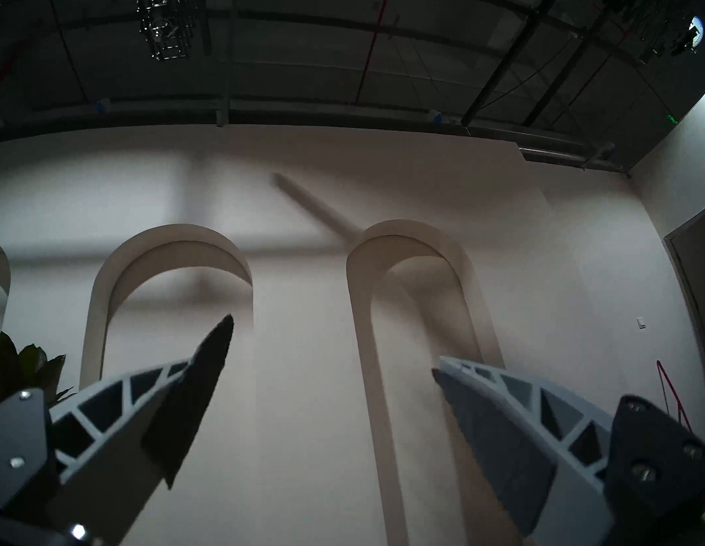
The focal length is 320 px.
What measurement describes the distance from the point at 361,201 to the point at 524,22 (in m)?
3.526

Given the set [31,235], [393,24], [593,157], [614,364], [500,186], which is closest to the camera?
[31,235]

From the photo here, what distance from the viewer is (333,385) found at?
57.73 inches

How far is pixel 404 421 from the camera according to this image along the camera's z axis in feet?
5.408

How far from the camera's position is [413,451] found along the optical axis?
1.592 meters

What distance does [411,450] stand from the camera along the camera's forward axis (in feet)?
5.227

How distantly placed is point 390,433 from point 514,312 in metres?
0.983

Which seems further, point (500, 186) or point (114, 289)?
point (500, 186)

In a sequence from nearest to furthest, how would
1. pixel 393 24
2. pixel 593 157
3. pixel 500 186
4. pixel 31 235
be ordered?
pixel 31 235 → pixel 500 186 → pixel 593 157 → pixel 393 24

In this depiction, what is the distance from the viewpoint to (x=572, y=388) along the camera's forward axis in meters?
1.718

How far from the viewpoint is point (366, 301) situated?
189.5 centimetres

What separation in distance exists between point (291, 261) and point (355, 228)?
43.6 centimetres

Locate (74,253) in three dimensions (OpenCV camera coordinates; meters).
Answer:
(-1.432, -0.099, 1.418)

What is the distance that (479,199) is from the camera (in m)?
2.202

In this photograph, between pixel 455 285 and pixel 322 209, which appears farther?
pixel 455 285

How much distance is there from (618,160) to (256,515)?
4.604 meters

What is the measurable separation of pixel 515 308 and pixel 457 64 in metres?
3.467

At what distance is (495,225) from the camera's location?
6.964 feet

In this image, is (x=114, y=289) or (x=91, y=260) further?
(x=114, y=289)

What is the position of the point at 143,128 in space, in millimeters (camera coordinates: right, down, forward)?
(-1358, -947, 1856)

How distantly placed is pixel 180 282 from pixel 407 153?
67.46 inches

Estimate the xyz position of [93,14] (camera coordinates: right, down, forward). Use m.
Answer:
(-2.544, -2.592, 2.314)

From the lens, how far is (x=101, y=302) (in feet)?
4.779
